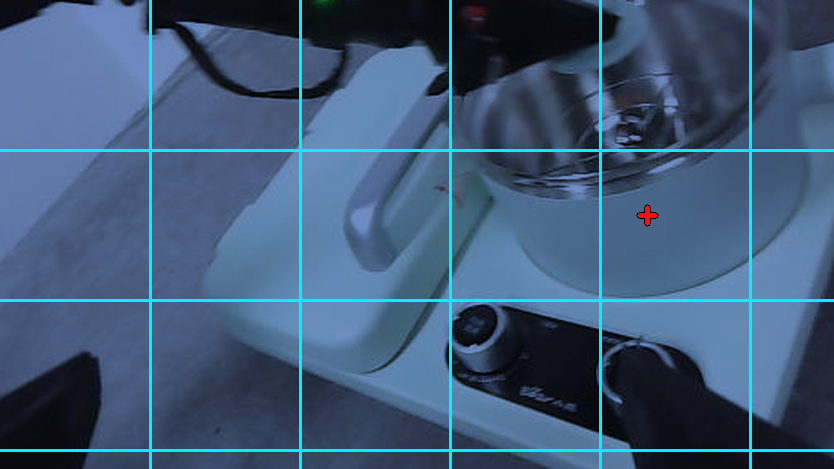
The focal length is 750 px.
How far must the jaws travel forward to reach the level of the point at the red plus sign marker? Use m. 0.21 m.
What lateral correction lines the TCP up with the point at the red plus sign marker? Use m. 0.13 m right.
